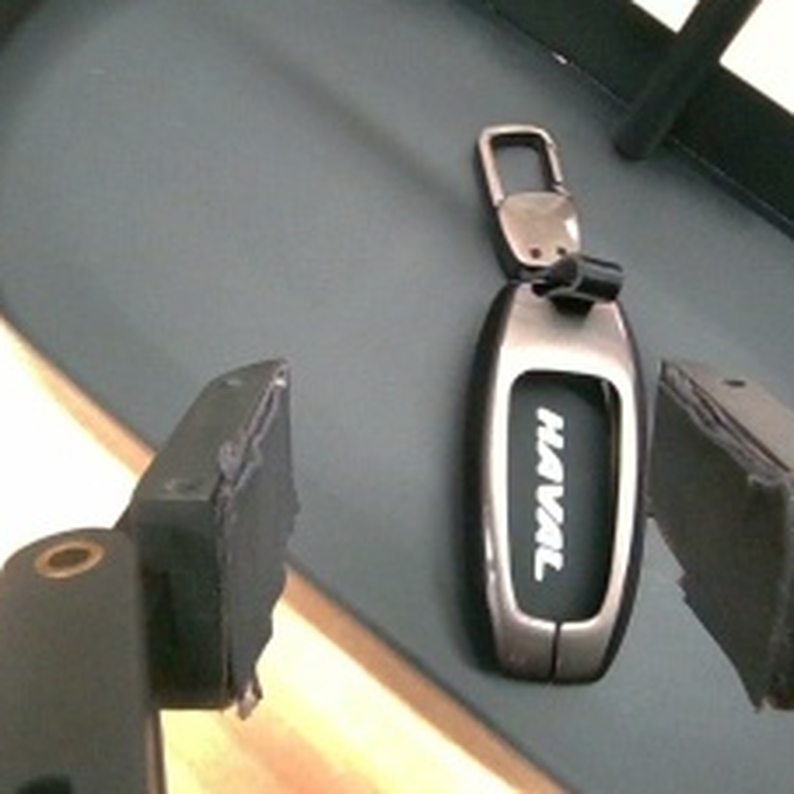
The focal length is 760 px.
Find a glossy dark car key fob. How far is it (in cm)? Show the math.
Position in the image: (554, 407)
Opposite edges: (559, 162), (559, 680)
Size in the image = 680 - 162 = 518 px
Real size ~ 12.7 cm
Distance from the camera = focal length * real size / size in the image = 760 * 12.7 / 518 = 18.6 cm
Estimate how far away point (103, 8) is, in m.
0.206
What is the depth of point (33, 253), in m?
0.185
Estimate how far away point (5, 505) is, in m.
0.168
